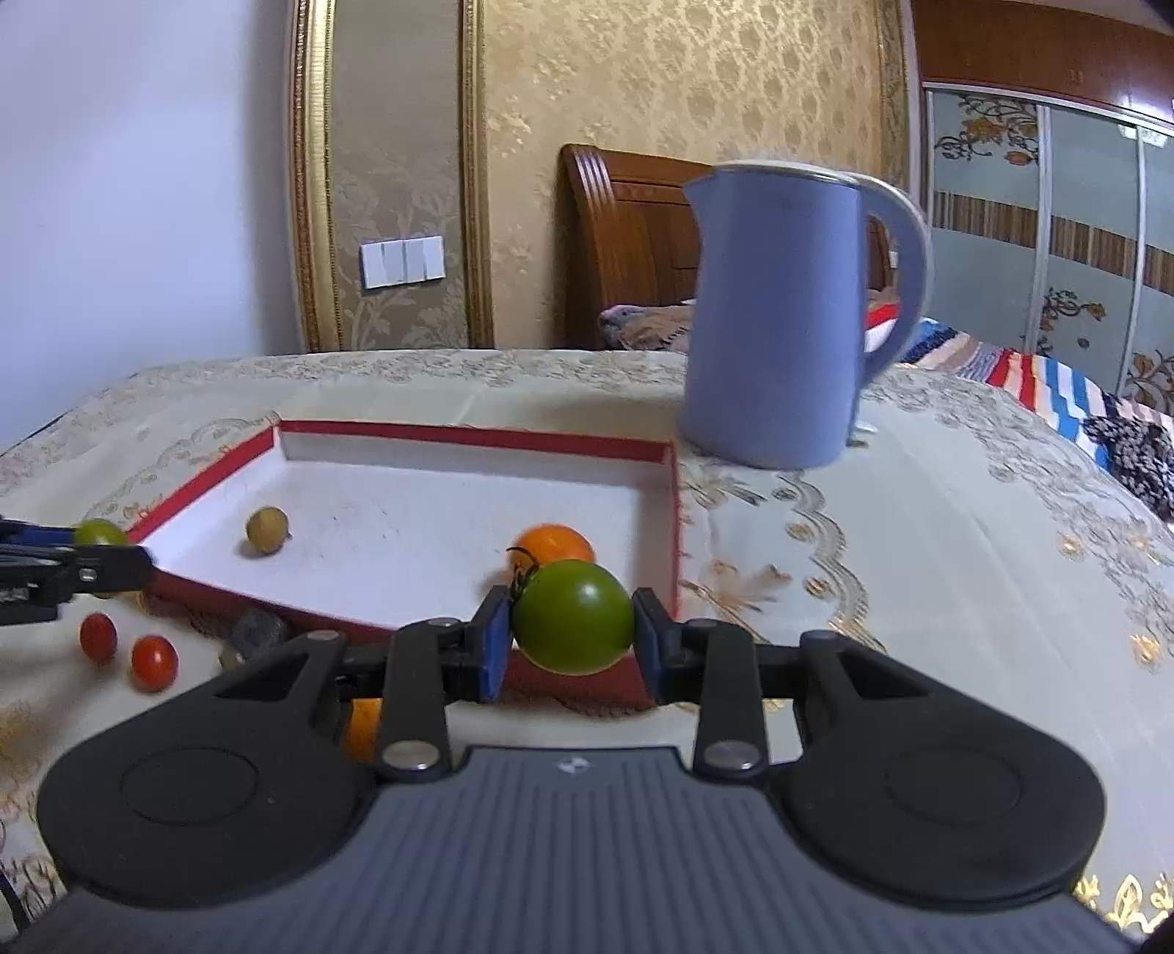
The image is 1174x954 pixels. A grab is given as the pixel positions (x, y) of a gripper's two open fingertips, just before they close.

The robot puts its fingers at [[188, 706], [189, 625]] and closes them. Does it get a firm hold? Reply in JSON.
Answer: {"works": false, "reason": "slips"}

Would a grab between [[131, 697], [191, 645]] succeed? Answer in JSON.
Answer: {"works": true}

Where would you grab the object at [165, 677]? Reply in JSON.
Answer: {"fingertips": [[125, 693], [194, 646]]}

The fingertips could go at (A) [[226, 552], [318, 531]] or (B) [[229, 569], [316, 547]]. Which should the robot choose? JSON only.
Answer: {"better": "A", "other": "misses"}

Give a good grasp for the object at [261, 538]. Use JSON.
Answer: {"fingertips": [[250, 560], [293, 524]]}

